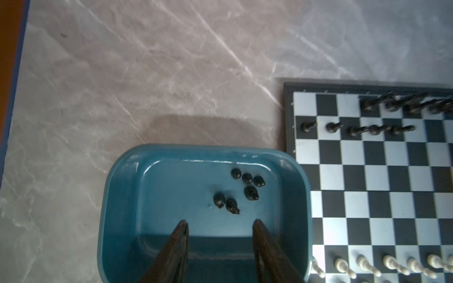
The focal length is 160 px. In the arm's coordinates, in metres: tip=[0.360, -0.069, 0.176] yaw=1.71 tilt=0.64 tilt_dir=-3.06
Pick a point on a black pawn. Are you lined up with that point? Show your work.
Black pawn: pixel (332, 127)
Spot straight below the gripper: (215, 192)
Gap right in the image ≈ 0.180 m
Gap up in the image ≈ 0.092 m
Image right, in the arm's axes = (cos(yaw), sin(yaw)) = (cos(1.71), sin(1.71)) = (-0.139, 0.990)
Image up, in the arm's axes = (-sin(yaw), cos(yaw)) = (-0.990, -0.139)
Move = gap right * image right + gap up * image up = 0.180 * (-0.139, 0.990) + 0.092 * (-0.990, -0.139) = (-0.116, 0.165) m
New position = tip + move = (0.360, -0.069) + (-0.116, 0.165) = (0.244, 0.096) m
Length of the move = sqrt((-0.116)^2 + 0.165^2) = 0.202 m
Lined up (within 0.02 m)? 0.202 >= 0.02, so no
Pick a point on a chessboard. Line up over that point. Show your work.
Chessboard: pixel (379, 178)
Spot straight below the gripper: (215, 192)
Gap right in the image ≈ 0.253 m
Gap up in the image ≈ 0.019 m
Image right, in the arm's axes = (cos(yaw), sin(yaw)) = (cos(1.71), sin(1.71)) = (-0.139, 0.990)
Image up, in the arm's axes = (-sin(yaw), cos(yaw)) = (-0.990, -0.139)
Move = gap right * image right + gap up * image up = 0.253 * (-0.139, 0.990) + 0.019 * (-0.990, -0.139) = (-0.054, 0.248) m
New position = tip + move = (0.360, -0.069) + (-0.054, 0.248) = (0.306, 0.179) m
Length of the move = sqrt((-0.054)^2 + 0.248^2) = 0.254 m
Lined up already (within 0.02 m)? 0.254 >= 0.02, so no
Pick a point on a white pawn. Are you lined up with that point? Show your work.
White pawn: pixel (342, 265)
Spot straight below the gripper: (215, 192)
Gap right in the image ≈ 0.175 m
Gap up in the image ≈ -0.090 m
Image right, in the arm's axes = (cos(yaw), sin(yaw)) = (cos(1.71), sin(1.71)) = (-0.139, 0.990)
Image up, in the arm's axes = (-sin(yaw), cos(yaw)) = (-0.990, -0.139)
Move = gap right * image right + gap up * image up = 0.175 * (-0.139, 0.990) + (-0.090) * (-0.990, -0.139) = (0.065, 0.186) m
New position = tip + move = (0.360, -0.069) + (0.065, 0.186) = (0.425, 0.117) m
Length of the move = sqrt(0.065^2 + 0.186^2) = 0.197 m
Lined up (within 0.02 m)? 0.197 >= 0.02, so no
